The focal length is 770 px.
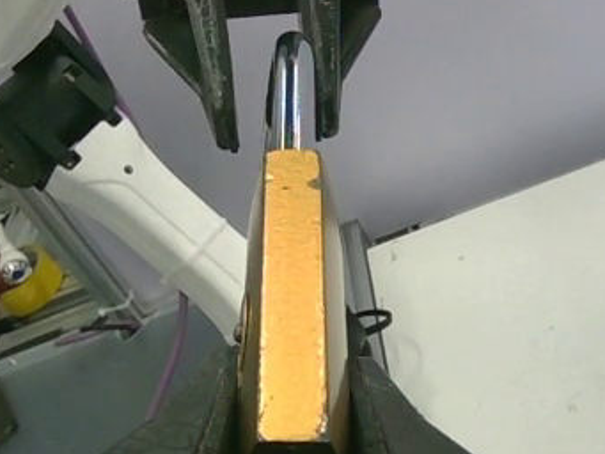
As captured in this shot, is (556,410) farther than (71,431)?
No

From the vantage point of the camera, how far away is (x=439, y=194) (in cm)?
86.7

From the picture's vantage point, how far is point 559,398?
23.60 inches

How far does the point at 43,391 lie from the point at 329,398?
87.6cm

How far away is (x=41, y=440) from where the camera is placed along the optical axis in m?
0.823

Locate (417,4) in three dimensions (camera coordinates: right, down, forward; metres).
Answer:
(0.110, -0.210, 0.741)

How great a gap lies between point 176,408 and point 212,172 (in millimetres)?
740

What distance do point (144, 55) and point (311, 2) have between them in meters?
0.612

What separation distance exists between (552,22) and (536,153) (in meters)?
0.146

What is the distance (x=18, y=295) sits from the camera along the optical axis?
3.367 feet

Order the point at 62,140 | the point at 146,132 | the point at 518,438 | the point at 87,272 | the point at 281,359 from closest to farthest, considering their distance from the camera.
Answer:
the point at 281,359 → the point at 62,140 → the point at 518,438 → the point at 146,132 → the point at 87,272

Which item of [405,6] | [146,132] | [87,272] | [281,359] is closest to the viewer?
[281,359]

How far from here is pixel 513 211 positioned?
79.5 centimetres

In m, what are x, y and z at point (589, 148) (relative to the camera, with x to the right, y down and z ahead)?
(0.314, -0.085, 0.840)

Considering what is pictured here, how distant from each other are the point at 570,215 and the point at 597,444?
26.7 centimetres

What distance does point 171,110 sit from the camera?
793 millimetres

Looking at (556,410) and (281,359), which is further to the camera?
(556,410)

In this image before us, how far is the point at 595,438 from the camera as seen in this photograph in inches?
22.03

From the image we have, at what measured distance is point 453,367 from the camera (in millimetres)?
668

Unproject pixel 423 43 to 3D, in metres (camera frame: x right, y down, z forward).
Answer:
(0.119, -0.178, 0.764)

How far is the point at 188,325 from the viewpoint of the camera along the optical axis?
2.860ft

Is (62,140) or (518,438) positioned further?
(518,438)

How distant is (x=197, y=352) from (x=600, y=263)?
0.418 meters
